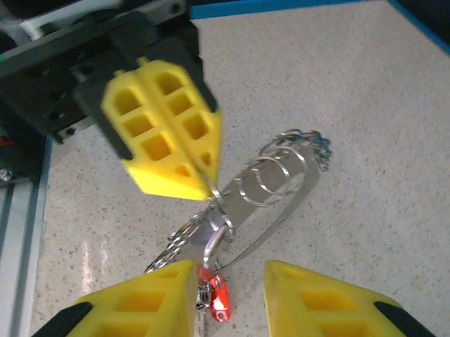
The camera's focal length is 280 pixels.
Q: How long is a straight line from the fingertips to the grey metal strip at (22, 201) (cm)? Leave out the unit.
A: 34.7
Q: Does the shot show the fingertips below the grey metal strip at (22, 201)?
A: yes
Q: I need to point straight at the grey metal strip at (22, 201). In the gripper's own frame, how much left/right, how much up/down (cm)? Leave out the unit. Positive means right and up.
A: (-25.1, -10.9)
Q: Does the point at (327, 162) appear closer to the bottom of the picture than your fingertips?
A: no
